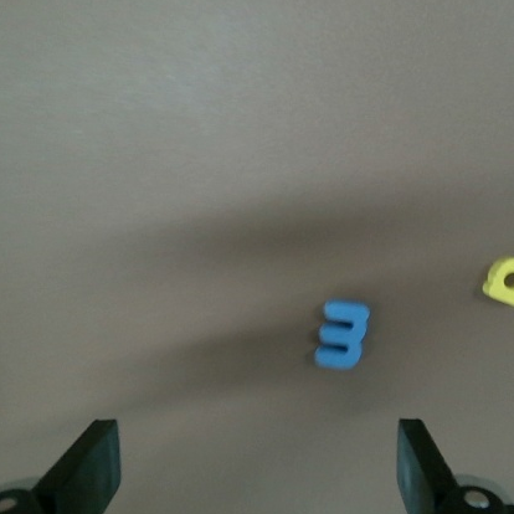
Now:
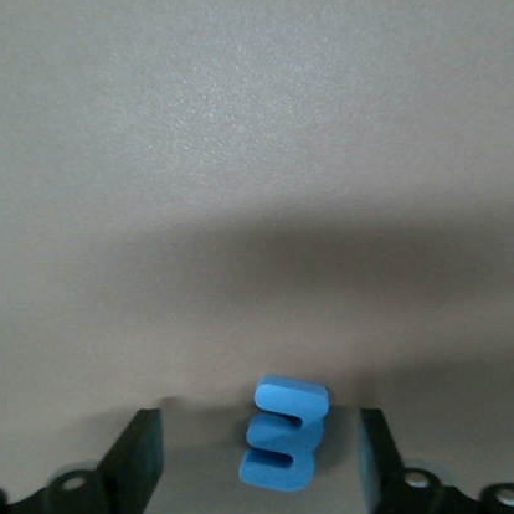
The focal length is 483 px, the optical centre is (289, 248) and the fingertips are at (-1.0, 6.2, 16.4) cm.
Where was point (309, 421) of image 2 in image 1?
[357, 324]
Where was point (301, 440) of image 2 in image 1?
[352, 336]
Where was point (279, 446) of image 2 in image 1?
[339, 341]
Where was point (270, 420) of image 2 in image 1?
[333, 326]
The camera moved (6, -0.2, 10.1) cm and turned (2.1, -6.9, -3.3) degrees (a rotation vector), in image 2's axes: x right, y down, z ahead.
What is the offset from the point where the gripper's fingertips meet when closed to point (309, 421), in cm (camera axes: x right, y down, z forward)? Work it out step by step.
Match in image 1: (357, 324)
Lens distortion: small
Corrected for the turn = (357, 324) rotated by (-2.1, 6.9, 3.3) degrees = (413, 350)
Parallax in x = 413 - 309 = 104 px
Pixels from centre = 413 - 289 = 124 px
Depth = (focal length × move right - pixels from centre × move ahead) / parallax = (483 × 6 - 124 × 10.1) / 104 = (2898 - 1252.4) / 104 = 1645.6 / 104 = 15.8 cm
Right of the camera = (x - centre x) × depth / focal length = (309 - 289) × 15.8 / 483 = 0.7 cm
Down from the camera = (y - centre y) × depth / focal length = (421 - 248) × 15.8 / 483 = 5.7 cm
Offset = (right, down, depth) - fingertips = (0.7, 5.7, 15.8) - (-1.0, 6.2, 16.4) = (1.7, -0.5, -0.6) cm
Would closing now pinch that exact spot? yes
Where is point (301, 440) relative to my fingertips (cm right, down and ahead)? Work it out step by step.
Match in image 1: (352, 336)
Lens distortion: small
Corrected for the turn = (352, 336) rotated by (-2.1, 6.9, 3.3) degrees = (407, 362)
Parallax in x = 407 - 301 = 106 px
Pixels from centre = 407 - 289 = 118 px
Depth = (focal length × move right - pixels from centre × move ahead) / parallax = (483 × 6 - 118 × 10.1) / 106 = (2898 - 1191.8) / 106 = 1706.2 / 106 = 16.1 cm
Right of the camera = (x - centre x) × depth / focal length = (301 - 289) × 16.1 / 483 = 0.4 cm
Down from the camera = (y - centre y) × depth / focal length = (440 - 248) × 16.1 / 483 = 6.4 cm
Offset = (right, down, depth) - fingertips = (0.4, 6.4, 16.1) - (-1.0, 6.2, 16.4) = (1.4, 0.2, -0.3) cm
Would closing now pinch that exact spot? yes
